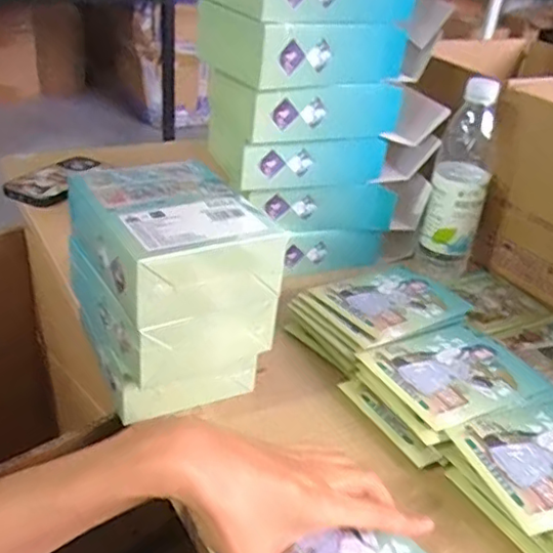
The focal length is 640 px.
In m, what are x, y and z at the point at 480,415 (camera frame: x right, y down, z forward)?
(0.167, 0.113, 0.517)

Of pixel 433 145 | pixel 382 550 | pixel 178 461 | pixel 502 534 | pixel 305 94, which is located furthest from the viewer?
pixel 433 145

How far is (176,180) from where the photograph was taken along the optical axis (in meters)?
0.515

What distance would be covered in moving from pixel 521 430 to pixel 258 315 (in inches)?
9.05

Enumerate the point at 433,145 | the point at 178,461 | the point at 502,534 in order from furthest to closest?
the point at 433,145 → the point at 502,534 → the point at 178,461

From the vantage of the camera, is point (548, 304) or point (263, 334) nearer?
point (263, 334)

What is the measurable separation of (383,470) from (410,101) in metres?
0.395

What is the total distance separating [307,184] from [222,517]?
416 millimetres

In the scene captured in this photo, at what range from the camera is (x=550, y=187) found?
69.4 cm

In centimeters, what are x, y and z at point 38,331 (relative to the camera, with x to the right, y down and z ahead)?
(-34.1, 7.8, 91.5)

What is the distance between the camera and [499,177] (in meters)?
0.740

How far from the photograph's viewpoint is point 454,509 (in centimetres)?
47.1

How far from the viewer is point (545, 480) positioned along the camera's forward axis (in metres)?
0.459

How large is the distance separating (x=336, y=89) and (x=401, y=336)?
246mm

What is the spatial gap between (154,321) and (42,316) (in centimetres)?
52.4

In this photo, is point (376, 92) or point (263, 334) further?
point (376, 92)

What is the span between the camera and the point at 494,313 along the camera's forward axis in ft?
2.311

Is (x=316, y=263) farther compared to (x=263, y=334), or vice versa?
(x=316, y=263)

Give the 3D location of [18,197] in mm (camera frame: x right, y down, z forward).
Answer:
(-335, -103, 838)

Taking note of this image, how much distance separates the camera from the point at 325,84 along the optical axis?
2.013ft

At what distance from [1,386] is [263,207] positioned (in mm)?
505

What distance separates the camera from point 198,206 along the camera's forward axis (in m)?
0.483

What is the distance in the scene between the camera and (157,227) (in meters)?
0.453
